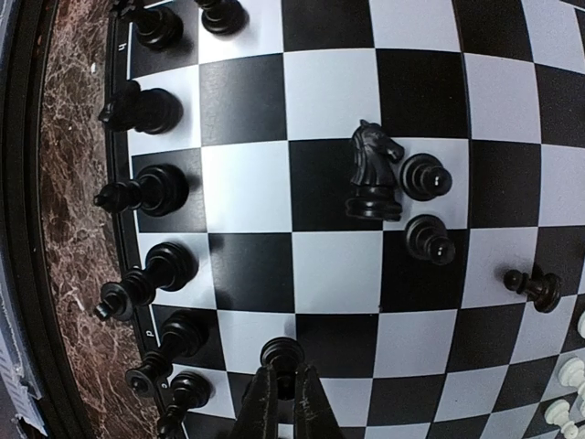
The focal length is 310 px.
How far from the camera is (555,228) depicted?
9.2 cm

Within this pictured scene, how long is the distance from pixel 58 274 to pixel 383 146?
18.6 cm

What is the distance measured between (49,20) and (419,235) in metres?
0.225

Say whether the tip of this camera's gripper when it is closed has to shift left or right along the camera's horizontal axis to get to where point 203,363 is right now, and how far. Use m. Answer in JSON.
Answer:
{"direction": "left", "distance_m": 0.036}

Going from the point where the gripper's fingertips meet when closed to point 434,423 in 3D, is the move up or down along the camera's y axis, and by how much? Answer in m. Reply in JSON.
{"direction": "down", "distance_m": 0.046}

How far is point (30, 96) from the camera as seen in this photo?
137mm

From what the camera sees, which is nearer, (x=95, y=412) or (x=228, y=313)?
(x=228, y=313)

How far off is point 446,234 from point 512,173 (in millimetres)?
36

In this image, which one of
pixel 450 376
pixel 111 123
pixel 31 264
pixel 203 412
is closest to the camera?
pixel 111 123

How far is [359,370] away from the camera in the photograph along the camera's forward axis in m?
0.116

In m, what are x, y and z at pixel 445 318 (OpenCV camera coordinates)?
(0.062, 0.038, 0.106)

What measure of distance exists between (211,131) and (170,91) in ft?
0.078

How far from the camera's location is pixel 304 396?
0.244 ft

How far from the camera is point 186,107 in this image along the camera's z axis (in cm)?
10.6

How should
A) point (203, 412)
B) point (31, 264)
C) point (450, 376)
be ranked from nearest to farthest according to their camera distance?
point (450, 376)
point (203, 412)
point (31, 264)

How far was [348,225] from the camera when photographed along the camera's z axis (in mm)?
105

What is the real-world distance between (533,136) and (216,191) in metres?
0.121

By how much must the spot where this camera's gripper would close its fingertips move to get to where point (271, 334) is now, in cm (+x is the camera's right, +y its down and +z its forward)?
(-0.6, -0.7, 2.5)

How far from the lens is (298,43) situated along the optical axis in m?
0.096

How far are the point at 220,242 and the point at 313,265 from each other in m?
0.035

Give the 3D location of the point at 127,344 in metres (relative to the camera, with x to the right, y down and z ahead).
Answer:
(-0.089, 0.071, 0.154)

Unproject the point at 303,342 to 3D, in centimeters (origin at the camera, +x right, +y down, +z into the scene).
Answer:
(0.8, 4.8, 11.7)

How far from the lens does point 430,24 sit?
0.287 feet

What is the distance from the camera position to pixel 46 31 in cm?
12.6

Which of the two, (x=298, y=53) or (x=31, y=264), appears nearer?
(x=298, y=53)

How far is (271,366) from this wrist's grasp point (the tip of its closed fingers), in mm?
6
